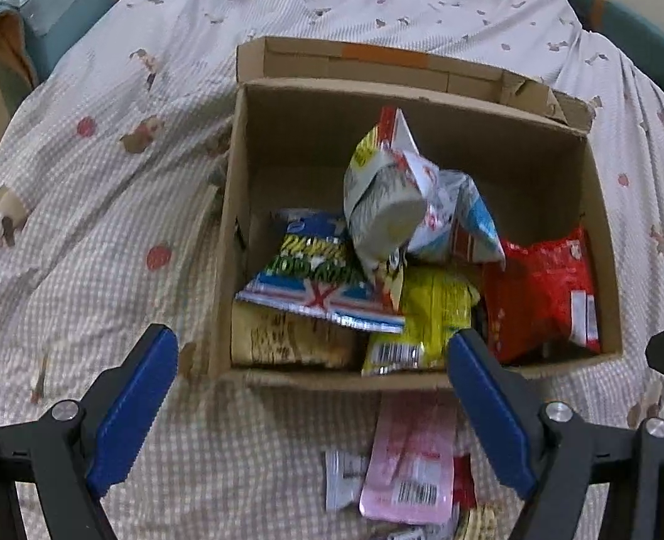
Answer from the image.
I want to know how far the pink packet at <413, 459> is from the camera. 23.7 centimetres
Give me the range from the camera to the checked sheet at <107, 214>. 31.2 centimetres
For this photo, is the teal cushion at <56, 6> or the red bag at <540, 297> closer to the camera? the red bag
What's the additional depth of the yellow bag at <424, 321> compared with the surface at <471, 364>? 16.3 centimetres
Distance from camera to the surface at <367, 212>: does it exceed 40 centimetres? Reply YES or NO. NO
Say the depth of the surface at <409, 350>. 25.9 centimetres
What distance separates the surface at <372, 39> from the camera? 56.2 centimetres
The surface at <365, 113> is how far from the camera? 25.4 centimetres
